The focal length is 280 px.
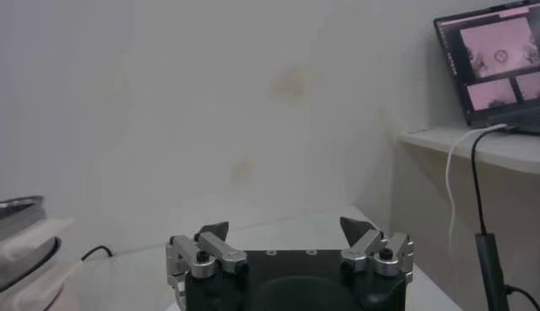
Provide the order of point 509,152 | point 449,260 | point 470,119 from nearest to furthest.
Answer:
point 509,152
point 470,119
point 449,260

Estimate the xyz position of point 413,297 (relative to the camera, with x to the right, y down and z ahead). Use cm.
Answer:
(19.4, 18.7, 37.9)

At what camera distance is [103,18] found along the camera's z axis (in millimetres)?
572

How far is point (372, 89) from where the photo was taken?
66.2 cm

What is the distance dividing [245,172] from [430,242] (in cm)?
53.2

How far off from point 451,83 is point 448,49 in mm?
96

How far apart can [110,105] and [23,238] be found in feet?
1.191

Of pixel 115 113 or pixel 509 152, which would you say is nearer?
pixel 509 152

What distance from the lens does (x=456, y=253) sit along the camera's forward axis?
749 millimetres

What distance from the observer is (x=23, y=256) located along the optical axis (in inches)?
12.07

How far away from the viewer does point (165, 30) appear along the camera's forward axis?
0.590 metres

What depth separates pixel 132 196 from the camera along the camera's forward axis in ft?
2.109

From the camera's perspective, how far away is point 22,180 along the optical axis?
2.053ft

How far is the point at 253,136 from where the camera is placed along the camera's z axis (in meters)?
0.650

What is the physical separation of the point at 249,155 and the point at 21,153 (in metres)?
0.503

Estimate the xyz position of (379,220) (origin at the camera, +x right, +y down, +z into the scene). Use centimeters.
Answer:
(27.8, 15.4, 72.1)

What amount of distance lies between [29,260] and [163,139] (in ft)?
1.105

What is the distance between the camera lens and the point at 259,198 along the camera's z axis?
67.5cm

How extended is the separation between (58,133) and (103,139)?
9.4 cm

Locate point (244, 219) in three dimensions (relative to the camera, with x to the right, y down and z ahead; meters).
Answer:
(-0.069, 0.143, 0.680)

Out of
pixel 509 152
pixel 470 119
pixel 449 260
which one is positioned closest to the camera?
pixel 509 152

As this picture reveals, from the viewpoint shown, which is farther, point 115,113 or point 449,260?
point 449,260
